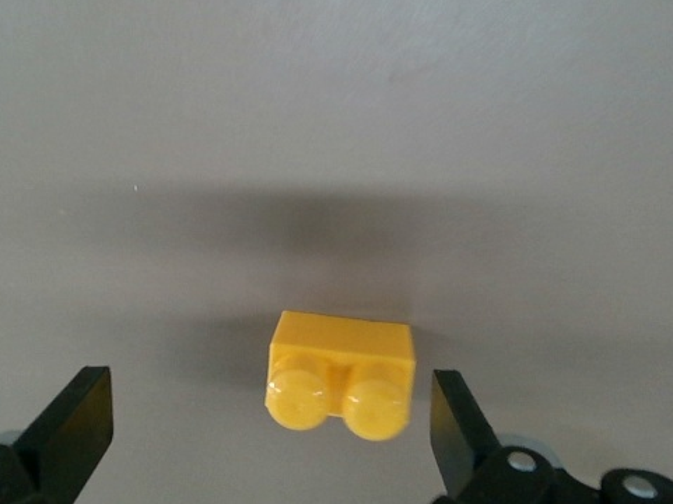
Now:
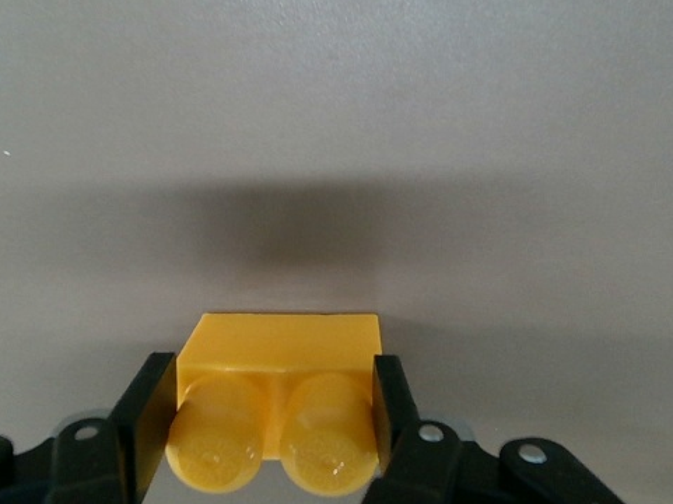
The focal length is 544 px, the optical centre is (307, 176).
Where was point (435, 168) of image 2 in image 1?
[442, 227]
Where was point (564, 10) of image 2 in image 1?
[542, 126]
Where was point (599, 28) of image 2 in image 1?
[565, 141]
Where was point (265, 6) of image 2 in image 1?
[331, 104]
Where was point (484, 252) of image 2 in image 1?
[472, 289]
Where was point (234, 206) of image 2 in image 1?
[295, 241]
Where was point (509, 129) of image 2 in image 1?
[497, 205]
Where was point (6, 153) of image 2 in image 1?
[135, 188]
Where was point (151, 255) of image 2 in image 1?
[232, 270]
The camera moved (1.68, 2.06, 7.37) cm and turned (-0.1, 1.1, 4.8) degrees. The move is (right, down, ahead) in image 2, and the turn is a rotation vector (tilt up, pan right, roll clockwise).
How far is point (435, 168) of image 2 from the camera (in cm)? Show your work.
Match in image 1: (442, 227)
Lens distortion: small
Corrected for the turn = (442, 227) rotated by (0.1, -1.1, -4.8) degrees = (435, 215)
Shift in y = 215 - 168 = 47 px
Pixels from centre = 215 - 176 = 39 px
Depth = (focal length · move down - pixels from centre · move ahead) / shift = (544 · 2.06 - 39 · 7.37) / 47 = (1120.64 - 287.43) / 47 = 833.21 / 47 = 17.7 cm
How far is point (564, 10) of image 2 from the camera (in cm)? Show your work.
Match in image 1: (542, 126)
Lens distortion: small
Corrected for the turn = (542, 126) rotated by (0.1, -1.1, -4.8) degrees = (525, 107)
Shift in y = 107 - 10 = 97 px
Pixels from centre = 107 - 176 = -69 px
Depth = (focal length · move down - pixels from centre · move ahead) / shift = (544 · 2.06 - (-69) · 7.37) / 97 = (1120.64 - (-508.53)) / 97 = 1629.17 / 97 = 16.8 cm
